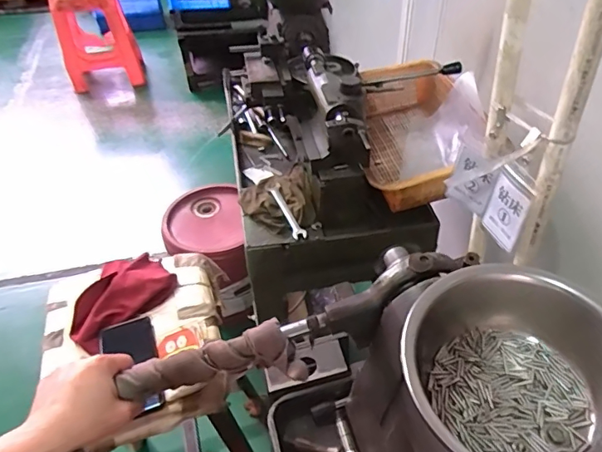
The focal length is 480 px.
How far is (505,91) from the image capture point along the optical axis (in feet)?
1.747

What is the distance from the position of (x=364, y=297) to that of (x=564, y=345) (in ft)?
0.642

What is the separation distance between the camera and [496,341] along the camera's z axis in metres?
0.397

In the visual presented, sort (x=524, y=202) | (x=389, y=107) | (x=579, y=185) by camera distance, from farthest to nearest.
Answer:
(x=389, y=107)
(x=579, y=185)
(x=524, y=202)

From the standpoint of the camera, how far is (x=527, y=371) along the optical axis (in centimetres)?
37.5

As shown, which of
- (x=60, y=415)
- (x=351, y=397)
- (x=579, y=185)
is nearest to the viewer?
(x=60, y=415)

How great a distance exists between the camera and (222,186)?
1.548 metres

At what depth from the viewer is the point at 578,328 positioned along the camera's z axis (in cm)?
36.2

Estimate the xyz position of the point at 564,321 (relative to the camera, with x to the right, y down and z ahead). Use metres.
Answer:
(0.216, 0.079, 0.366)

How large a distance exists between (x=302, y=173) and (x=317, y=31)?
1.120 feet

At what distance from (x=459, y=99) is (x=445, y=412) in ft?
2.692

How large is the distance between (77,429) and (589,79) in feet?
1.815

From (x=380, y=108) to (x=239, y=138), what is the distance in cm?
36.0

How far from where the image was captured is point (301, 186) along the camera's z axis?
93.9 centimetres

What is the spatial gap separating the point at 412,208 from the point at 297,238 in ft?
0.792

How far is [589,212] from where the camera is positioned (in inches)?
30.51

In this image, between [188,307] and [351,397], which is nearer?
[351,397]

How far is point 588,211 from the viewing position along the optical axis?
0.778 meters

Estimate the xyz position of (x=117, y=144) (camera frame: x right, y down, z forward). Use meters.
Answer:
(-0.955, -0.430, 2.657)

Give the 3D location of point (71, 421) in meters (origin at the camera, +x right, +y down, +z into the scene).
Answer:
(-0.191, 0.166, 0.423)

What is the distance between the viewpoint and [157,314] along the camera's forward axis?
2.596ft

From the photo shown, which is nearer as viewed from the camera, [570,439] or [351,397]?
[570,439]

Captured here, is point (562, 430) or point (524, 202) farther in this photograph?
point (524, 202)
